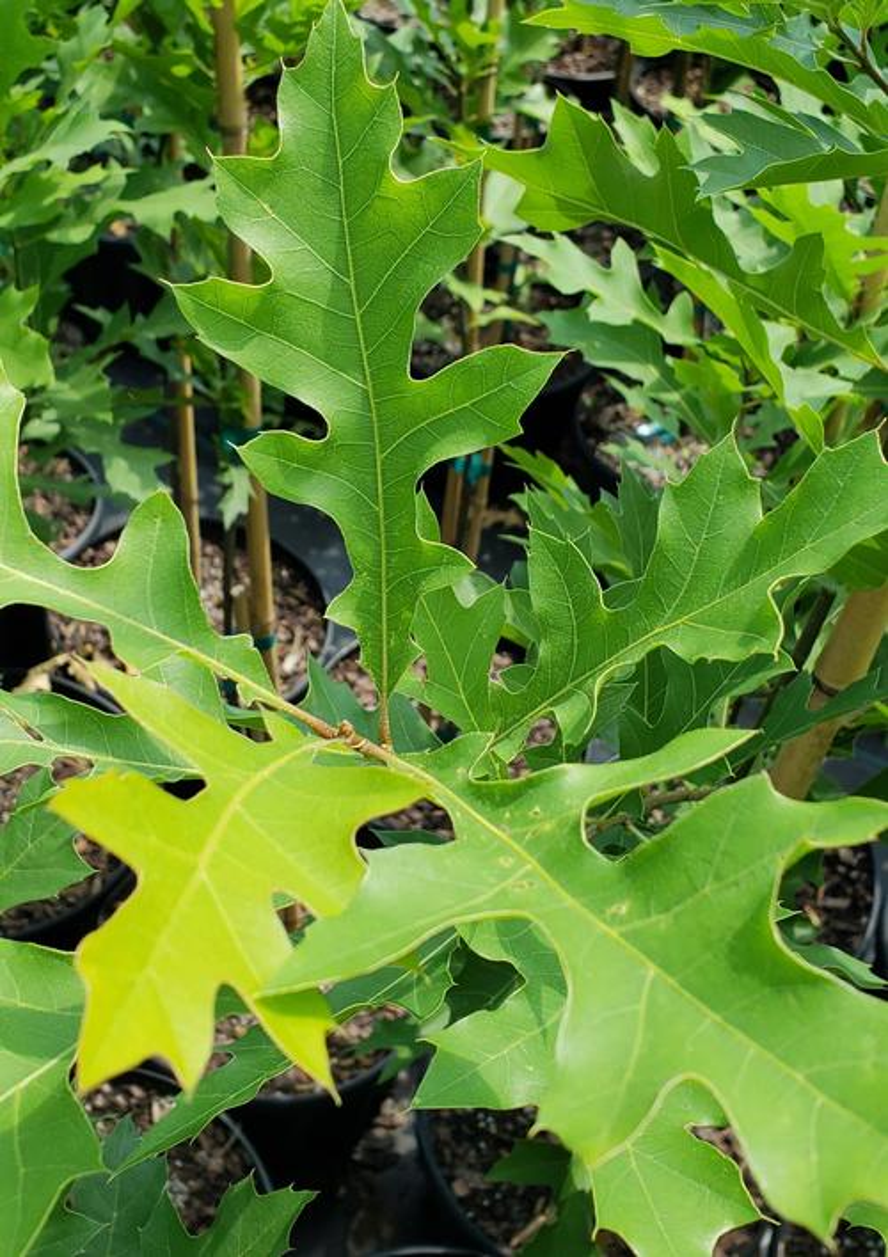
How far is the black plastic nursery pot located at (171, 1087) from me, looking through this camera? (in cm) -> It's roughly 158.0 cm from the lens.
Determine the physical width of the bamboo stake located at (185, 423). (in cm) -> 1.5 cm wide.
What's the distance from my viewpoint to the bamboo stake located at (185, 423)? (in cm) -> Roughly 169.4 cm.
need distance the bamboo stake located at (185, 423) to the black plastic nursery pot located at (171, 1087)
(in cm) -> Looks like 51.9 cm.
